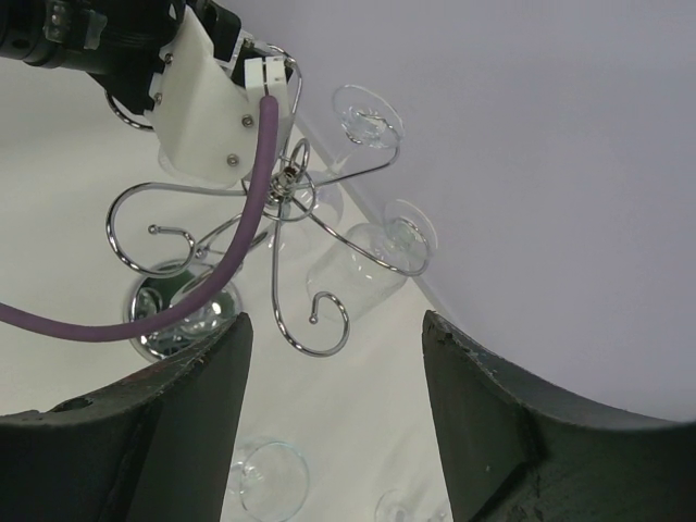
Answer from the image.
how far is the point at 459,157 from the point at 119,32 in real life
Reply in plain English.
The distance separating the point at 119,32 and the point at 459,157 is roughly 54.3 centimetres.

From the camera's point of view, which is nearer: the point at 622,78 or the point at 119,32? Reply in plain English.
Between the point at 622,78 and the point at 119,32, the one that comes first in depth is the point at 119,32.

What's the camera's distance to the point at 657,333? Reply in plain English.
The camera's distance to the point at 657,333 comes out to 59.2 centimetres.

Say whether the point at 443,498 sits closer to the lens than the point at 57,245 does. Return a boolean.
false

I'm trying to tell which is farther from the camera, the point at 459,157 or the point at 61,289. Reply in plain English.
Comparing the point at 61,289 and the point at 459,157, the more distant object is the point at 459,157.

